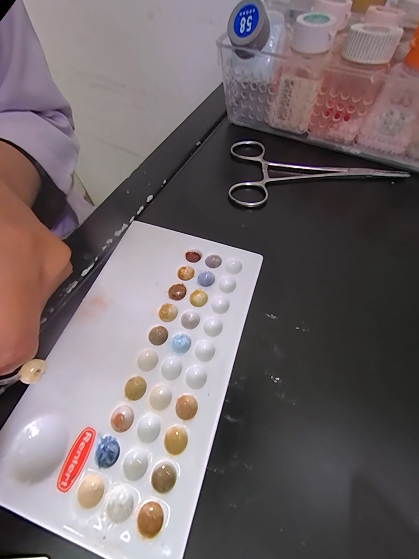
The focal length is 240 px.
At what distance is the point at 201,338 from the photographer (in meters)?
0.130

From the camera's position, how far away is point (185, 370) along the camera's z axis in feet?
0.401

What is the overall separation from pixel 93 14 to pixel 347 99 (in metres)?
0.621

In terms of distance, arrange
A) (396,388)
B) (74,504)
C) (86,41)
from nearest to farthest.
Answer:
1. (74,504)
2. (396,388)
3. (86,41)

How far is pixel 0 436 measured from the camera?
109 millimetres

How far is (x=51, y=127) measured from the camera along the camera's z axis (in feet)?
0.827

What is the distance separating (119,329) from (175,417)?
2.11 inches

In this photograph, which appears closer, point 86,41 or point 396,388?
point 396,388

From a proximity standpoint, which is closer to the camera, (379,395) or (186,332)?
(186,332)

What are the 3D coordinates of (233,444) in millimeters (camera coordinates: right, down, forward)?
(11, 79, 116)

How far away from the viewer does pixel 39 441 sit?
0.110 metres

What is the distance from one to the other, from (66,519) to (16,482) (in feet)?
0.088

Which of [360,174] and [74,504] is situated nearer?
[74,504]

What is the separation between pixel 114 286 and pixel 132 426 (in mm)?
75

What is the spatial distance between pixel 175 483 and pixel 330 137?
10.40 inches

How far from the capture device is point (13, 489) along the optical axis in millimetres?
100

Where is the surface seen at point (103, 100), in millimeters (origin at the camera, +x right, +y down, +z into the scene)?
(-268, -451, 609)

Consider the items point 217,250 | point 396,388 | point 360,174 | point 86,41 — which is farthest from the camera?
point 86,41

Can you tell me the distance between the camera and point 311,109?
0.653 feet

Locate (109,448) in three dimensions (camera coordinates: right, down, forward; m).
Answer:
(-0.046, 0.077, 0.110)

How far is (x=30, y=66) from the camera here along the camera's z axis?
22.1 cm

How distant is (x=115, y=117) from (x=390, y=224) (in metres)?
0.689

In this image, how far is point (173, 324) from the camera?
0.134 meters
